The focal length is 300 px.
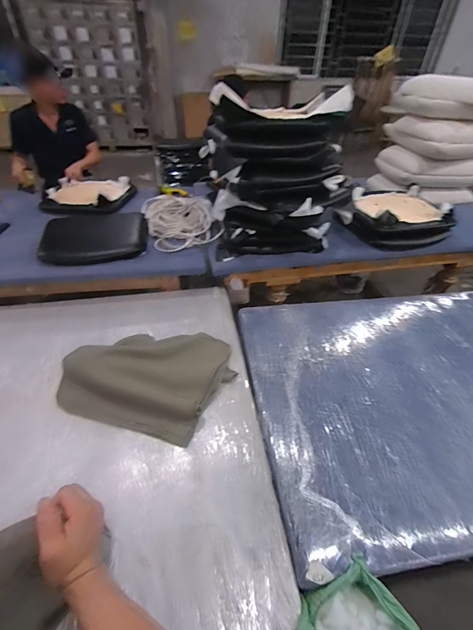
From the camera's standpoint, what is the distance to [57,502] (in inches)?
17.38

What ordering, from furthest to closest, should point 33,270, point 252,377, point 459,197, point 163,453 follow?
point 459,197 → point 33,270 → point 252,377 → point 163,453

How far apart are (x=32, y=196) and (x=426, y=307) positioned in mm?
2195

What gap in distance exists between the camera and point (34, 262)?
4.440 ft

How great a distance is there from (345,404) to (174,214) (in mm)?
1230

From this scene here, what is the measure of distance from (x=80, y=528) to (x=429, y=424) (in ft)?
3.070

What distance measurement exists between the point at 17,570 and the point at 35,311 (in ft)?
3.720

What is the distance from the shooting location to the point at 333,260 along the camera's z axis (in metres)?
1.407

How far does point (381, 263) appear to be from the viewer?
1.523 metres

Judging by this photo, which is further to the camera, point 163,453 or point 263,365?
point 263,365

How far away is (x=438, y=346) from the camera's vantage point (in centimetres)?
116.8

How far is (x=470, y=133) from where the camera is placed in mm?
1551

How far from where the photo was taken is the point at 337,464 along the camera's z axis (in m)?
0.821

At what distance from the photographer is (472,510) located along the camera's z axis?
29.41 inches

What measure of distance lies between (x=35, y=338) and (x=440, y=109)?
7.300 ft

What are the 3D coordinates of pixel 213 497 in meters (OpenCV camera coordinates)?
(-0.058, 0.456, 0.754)

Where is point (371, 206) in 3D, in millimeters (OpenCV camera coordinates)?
(691, -557, 1553)

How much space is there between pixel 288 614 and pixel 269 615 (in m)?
0.039

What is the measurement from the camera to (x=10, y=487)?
0.775m

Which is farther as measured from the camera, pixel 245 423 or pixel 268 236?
pixel 268 236

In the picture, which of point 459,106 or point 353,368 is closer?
point 353,368

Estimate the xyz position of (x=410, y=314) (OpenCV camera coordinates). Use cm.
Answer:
(76.0, -0.3, 131.9)

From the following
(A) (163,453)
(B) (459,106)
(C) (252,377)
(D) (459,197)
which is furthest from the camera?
(D) (459,197)
